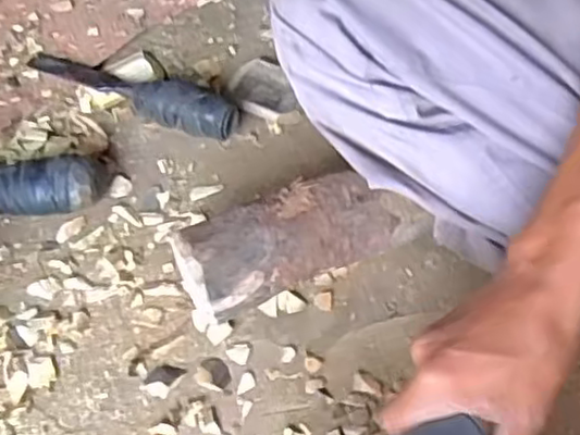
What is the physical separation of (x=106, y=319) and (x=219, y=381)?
0.096 meters

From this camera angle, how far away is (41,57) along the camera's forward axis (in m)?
0.651

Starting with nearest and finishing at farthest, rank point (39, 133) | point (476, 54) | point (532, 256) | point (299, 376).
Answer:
point (532, 256)
point (476, 54)
point (299, 376)
point (39, 133)

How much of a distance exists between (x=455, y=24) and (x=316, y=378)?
248 mm

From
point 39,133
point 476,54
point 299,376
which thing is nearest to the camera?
point 476,54

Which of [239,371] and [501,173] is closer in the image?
[501,173]

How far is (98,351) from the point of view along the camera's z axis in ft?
1.728

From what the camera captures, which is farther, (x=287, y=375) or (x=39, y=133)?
(x=39, y=133)

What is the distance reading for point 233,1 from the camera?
2.271 ft

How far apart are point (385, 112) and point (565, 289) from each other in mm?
158

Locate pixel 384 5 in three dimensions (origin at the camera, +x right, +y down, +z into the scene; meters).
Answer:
(0.057, -0.129, 0.460)

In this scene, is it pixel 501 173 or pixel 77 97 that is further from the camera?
pixel 77 97

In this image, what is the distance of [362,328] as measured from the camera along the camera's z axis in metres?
0.538

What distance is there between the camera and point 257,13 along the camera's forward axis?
0.689 meters

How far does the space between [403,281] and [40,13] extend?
0.409 m

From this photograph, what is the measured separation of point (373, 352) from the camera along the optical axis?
527 millimetres

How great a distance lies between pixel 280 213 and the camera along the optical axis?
1.649 feet

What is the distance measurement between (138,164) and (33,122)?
0.100 meters

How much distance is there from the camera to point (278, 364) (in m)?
0.521

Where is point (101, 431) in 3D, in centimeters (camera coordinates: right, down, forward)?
(-12.6, 14.4, 49.8)

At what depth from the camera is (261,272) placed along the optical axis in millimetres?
487

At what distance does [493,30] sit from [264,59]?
9.67 inches

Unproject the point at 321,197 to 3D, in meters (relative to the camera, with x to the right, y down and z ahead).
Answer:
(0.021, -0.014, 0.510)
